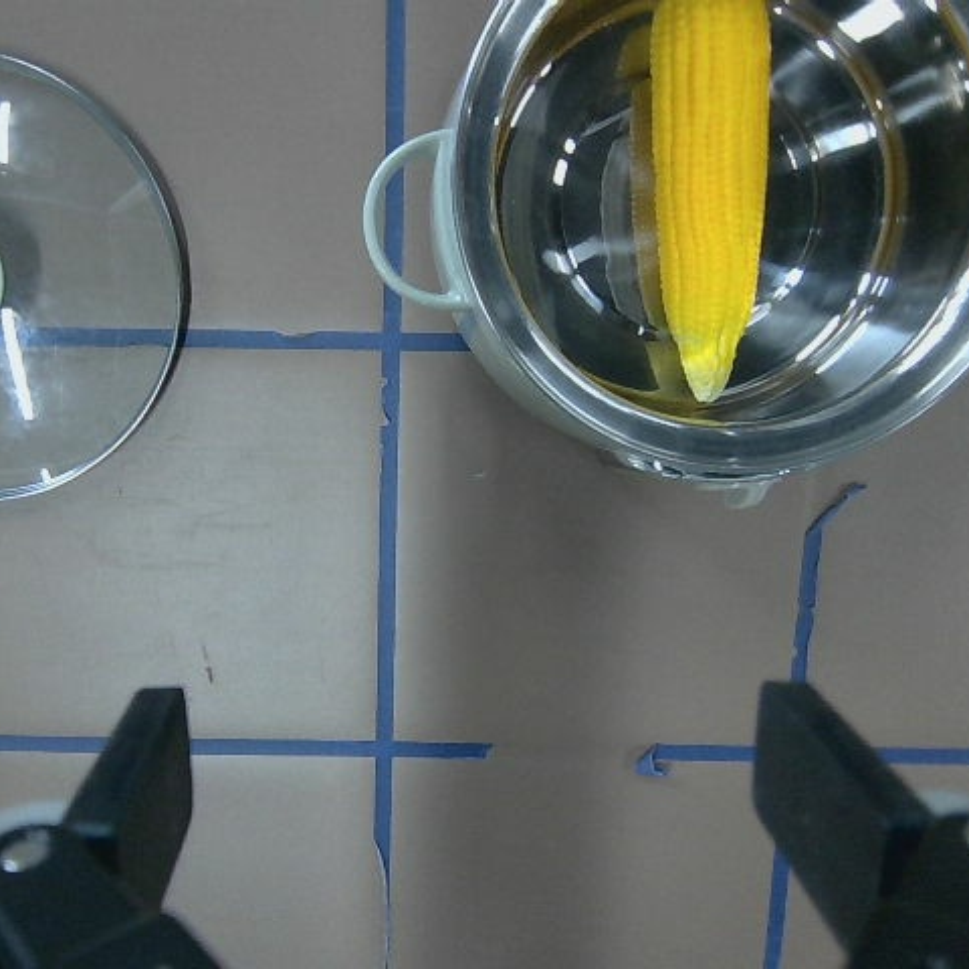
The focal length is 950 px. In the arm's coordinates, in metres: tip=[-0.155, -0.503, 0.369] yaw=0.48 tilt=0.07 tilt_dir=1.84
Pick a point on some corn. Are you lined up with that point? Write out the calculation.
Corn: pixel (711, 45)
Where the gripper would land: (429, 458)
Gap right in the picture ≈ 0.118 m
Gap up in the picture ≈ 0.184 m
Picture right, in the arm's axes = (cos(yaw), sin(yaw)) = (cos(0.48), sin(0.48)) = (0.887, 0.462)
Picture up, in the arm's axes = (-sin(yaw), cos(yaw)) = (-0.462, 0.887)
Move = gap right × picture right + gap up × picture up = 0.118 × (0.887, 0.462) + 0.184 × (-0.462, 0.887) = (0.020, 0.218) m
New position = tip + move = (-0.155, -0.503) + (0.020, 0.218) = (-0.135, -0.285) m
Distance to move = √(0.020² + 0.218²) = 0.219 m
Lined up (within 0.02 m)? 0.219 ≥ 0.02, so no
